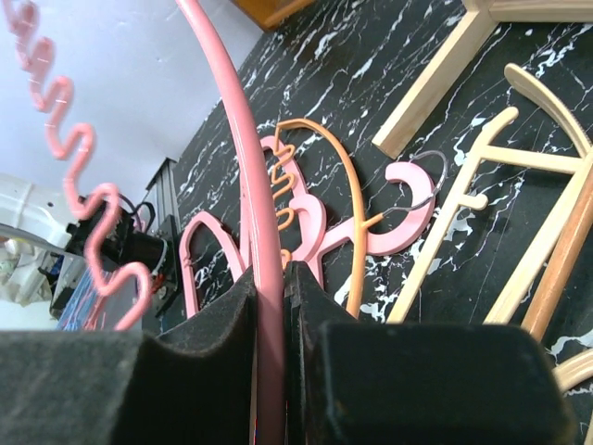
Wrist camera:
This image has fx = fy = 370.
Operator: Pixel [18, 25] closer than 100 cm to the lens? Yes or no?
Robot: Yes
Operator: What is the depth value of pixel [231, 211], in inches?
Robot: 19.5 in
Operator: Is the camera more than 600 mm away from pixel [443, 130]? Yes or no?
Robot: No
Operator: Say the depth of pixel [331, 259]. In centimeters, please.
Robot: 31.9 cm
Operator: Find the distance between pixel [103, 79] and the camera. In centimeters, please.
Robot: 68.9 cm
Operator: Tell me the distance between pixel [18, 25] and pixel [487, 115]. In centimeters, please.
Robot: 73.9 cm
